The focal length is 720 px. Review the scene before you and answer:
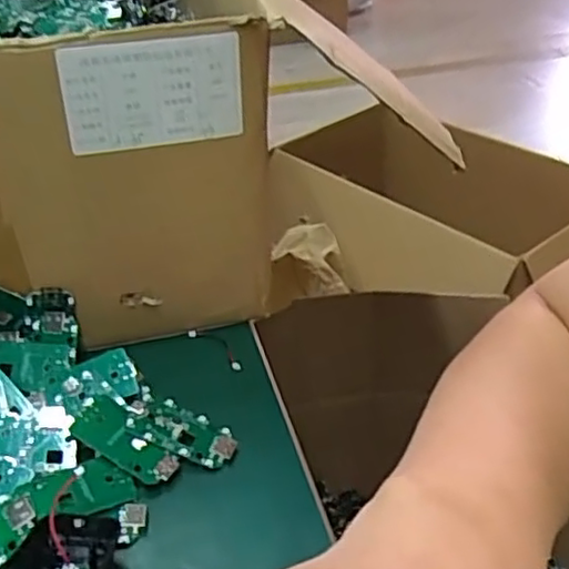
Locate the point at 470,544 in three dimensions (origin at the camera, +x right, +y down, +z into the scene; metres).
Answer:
(0.049, 0.068, 0.188)

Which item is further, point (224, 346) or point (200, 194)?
point (224, 346)

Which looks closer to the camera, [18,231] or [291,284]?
[18,231]

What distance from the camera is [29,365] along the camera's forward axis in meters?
0.43

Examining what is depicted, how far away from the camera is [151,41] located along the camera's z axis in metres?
0.38

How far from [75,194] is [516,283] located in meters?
0.93

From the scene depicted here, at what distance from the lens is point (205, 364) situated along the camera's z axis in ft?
1.56

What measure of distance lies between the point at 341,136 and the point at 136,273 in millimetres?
1225

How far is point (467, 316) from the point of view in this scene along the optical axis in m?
0.85

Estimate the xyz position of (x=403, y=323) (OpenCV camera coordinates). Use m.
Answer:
(0.140, 0.046, 0.852)

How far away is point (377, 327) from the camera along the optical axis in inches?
33.57

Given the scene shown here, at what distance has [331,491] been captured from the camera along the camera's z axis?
101.3 centimetres

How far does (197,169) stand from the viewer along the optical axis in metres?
0.43

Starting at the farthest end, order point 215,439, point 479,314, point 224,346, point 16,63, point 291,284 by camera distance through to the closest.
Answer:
point 291,284 → point 479,314 → point 224,346 → point 215,439 → point 16,63

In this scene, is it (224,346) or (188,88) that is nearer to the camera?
(188,88)

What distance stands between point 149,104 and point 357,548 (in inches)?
11.52

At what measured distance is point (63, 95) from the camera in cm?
38.7

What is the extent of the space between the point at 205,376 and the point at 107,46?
20.9 centimetres

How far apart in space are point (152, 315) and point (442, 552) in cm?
32.8

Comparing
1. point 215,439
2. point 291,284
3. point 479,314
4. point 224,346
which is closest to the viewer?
point 215,439

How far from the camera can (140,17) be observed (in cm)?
64.3

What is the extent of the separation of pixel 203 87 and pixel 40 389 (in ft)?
0.66

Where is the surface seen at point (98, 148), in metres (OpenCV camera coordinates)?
(-0.106, -0.078, 0.407)
